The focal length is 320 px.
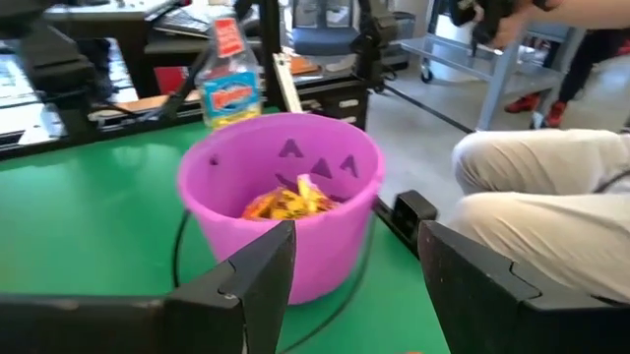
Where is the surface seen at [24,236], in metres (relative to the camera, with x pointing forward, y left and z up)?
(0.379, 0.354, -0.068)

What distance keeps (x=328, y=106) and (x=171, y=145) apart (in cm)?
34.7

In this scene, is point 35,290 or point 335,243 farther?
point 35,290

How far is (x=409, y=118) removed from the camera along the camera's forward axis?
242.1cm

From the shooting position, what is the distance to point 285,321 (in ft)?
0.99

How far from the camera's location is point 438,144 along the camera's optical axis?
212.4cm

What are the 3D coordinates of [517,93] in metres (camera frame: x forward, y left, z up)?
(1.846, -1.166, 0.504)

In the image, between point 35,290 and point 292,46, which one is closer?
point 35,290

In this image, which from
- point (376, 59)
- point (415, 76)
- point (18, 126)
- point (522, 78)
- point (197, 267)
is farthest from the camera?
point (415, 76)

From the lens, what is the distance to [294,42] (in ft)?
7.43

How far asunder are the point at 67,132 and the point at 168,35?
446 millimetres

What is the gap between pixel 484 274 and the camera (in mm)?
66

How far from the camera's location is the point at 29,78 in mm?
461

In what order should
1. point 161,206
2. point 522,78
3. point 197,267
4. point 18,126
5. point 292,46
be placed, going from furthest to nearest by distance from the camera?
point 292,46
point 522,78
point 18,126
point 161,206
point 197,267

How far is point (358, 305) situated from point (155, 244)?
0.24 m

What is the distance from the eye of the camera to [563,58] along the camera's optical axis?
191.9cm

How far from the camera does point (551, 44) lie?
1.96m

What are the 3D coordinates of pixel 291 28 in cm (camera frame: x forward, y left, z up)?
(246.8, 20.2, 118.4)

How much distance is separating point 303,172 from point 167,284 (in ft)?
0.62

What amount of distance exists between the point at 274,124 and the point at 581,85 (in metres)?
2.71

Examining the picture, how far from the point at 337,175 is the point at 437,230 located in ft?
0.90

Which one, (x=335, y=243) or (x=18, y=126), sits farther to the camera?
(x=18, y=126)

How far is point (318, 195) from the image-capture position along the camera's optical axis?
0.33 metres
